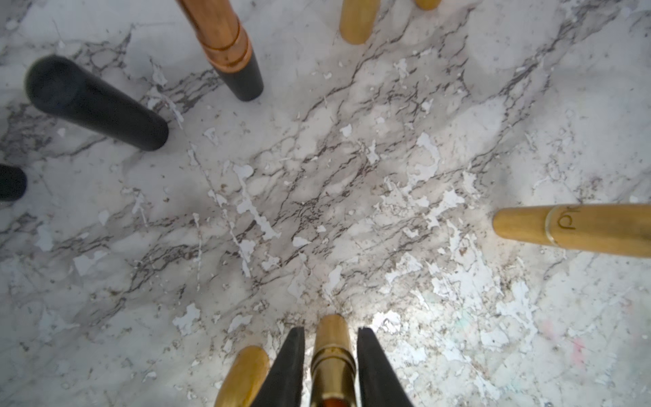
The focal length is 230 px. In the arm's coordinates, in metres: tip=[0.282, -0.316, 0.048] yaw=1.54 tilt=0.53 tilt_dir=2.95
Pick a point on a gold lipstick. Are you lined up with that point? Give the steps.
Gold lipstick: at (333, 355)
Spot straight below the gripper: (328, 336)
Error right in the image ~ 0.001 m
Error up in the image ~ -0.004 m
Image right, in the arm's axes = (cos(yaw), sin(yaw)) = (cos(1.54), sin(1.54)) = (0.031, 1.000)
Image up, in the arm's axes = (-sin(yaw), cos(yaw)) = (-1.000, 0.031)
Move = error right * image right + error up * image up = 0.001 * (0.031, 1.000) + (-0.004) * (-1.000, 0.031) = (0.004, 0.001) m
Goal = tip + move = (0.282, -0.316) + (0.004, 0.001) = (0.286, -0.315) m
Length of the move = sqrt(0.004**2 + 0.001**2) = 0.004 m
Lined up (within 0.02 m)? 0.004 < 0.02, so yes
